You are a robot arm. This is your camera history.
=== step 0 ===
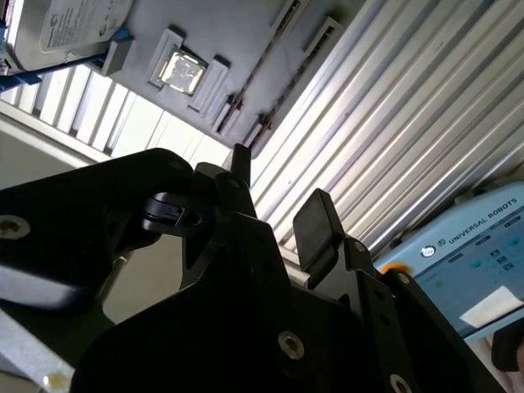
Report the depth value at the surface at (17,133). 36 cm
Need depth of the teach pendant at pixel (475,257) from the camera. 40 cm
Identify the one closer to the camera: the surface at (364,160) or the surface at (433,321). the surface at (433,321)
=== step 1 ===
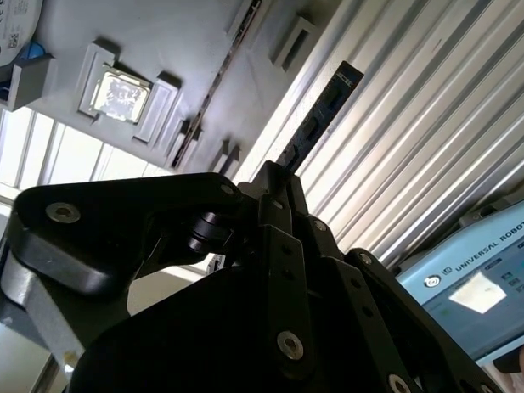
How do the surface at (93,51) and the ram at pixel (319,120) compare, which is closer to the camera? the ram at pixel (319,120)
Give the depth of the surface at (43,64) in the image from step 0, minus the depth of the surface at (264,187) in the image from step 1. 8 cm
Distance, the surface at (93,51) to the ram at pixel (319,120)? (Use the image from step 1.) 18 cm
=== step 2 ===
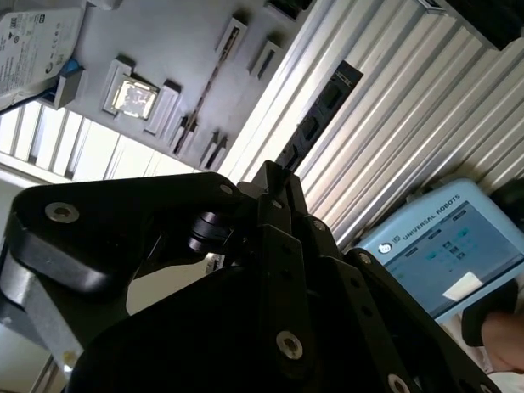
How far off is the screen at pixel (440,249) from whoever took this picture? 43 cm
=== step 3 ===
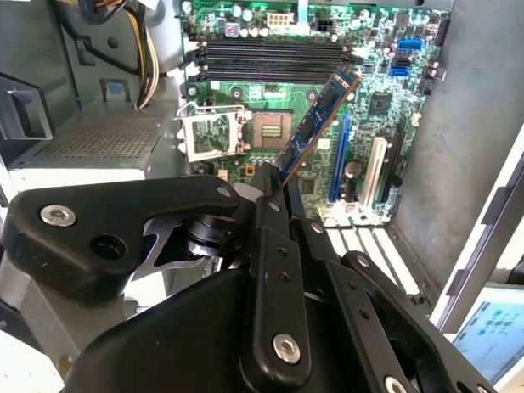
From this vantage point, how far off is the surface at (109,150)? 24 cm
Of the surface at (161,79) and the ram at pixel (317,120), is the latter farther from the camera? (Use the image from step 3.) no
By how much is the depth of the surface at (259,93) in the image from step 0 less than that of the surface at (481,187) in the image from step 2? 9 cm
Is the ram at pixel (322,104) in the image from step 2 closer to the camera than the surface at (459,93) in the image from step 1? yes
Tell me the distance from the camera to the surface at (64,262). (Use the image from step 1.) 7 cm
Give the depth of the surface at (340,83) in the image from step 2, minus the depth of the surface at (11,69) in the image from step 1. -8 cm
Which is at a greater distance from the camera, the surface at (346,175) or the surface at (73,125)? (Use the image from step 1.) the surface at (346,175)
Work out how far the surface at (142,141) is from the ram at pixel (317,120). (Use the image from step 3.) 16 cm
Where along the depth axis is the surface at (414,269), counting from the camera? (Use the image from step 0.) 40 cm
